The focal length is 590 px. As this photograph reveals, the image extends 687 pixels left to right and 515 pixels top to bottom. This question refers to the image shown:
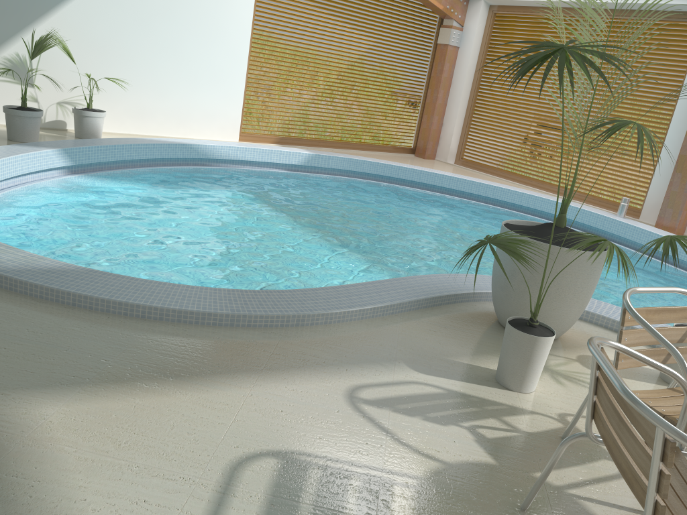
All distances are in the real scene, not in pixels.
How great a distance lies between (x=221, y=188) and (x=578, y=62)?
5.71 m

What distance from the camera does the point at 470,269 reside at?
5.93m

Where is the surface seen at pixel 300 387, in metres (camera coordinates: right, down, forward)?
(-0.19, 0.59, 2.71)

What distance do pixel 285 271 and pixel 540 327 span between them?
2421 millimetres

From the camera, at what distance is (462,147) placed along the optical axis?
11.8 meters

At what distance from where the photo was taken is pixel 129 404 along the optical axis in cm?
237

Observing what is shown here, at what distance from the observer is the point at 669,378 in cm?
344

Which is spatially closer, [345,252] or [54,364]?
[54,364]

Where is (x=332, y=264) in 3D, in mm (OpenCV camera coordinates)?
(-99, 63, 5331)

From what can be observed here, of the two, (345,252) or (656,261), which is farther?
(656,261)

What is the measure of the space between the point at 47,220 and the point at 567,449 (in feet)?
14.9

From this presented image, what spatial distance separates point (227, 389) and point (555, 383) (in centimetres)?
175

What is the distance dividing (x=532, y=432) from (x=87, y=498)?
1.85 m

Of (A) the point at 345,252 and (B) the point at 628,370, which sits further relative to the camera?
(A) the point at 345,252

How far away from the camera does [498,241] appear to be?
288 cm

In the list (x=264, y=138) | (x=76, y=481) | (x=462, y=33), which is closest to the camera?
(x=76, y=481)

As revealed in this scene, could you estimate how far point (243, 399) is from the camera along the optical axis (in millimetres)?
2536

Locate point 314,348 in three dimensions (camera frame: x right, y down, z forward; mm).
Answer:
(-153, 476, 3112)

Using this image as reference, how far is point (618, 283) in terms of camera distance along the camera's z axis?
6.35 m

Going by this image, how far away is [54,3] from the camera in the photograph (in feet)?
24.5

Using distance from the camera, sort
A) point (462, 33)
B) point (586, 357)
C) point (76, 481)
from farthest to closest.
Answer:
1. point (462, 33)
2. point (586, 357)
3. point (76, 481)

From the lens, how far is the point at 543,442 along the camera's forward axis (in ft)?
8.59

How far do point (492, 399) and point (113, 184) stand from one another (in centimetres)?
530
